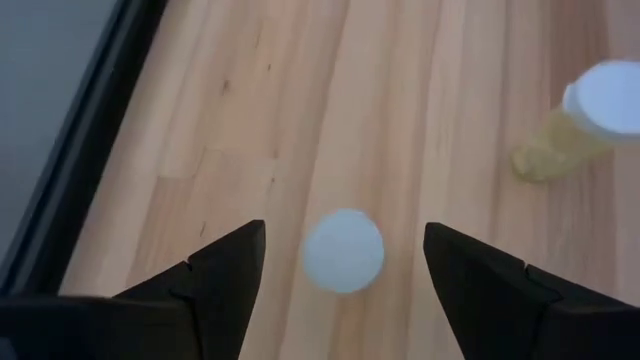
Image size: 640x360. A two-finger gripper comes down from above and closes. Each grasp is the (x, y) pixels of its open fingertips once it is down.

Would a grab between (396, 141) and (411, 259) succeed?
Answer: No

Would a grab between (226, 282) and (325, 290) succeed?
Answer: No

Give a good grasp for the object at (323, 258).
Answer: [[307, 303], [391, 214]]

